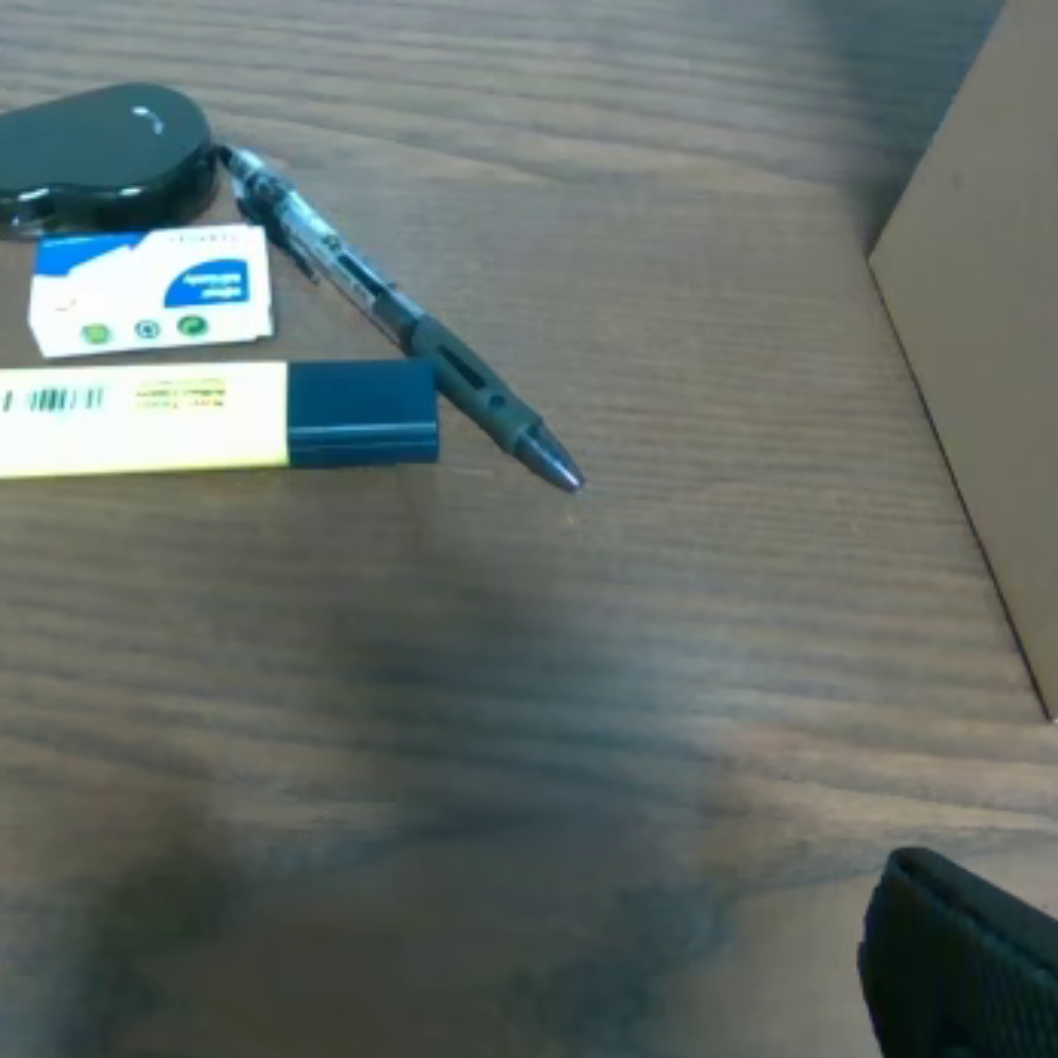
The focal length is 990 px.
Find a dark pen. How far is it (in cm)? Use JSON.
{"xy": [278, 208], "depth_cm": 25.9}
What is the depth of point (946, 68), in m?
0.313
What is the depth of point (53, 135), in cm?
25.9
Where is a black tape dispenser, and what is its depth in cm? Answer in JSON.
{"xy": [86, 163], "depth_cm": 25.3}
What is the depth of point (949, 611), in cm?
21.3
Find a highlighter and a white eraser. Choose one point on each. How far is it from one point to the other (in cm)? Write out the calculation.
Highlighter: pixel (86, 422), depth ≈ 21.5 cm
White eraser: pixel (135, 291), depth ≈ 23.3 cm
Offset in the image plane ≈ 3.4 cm
Depth offset = 23.3 − 21.5 = 1.8 cm
Total distance = √(offset in the image plane² + depth offset²) = √(3.4² + 1.8²) = 3.8 cm
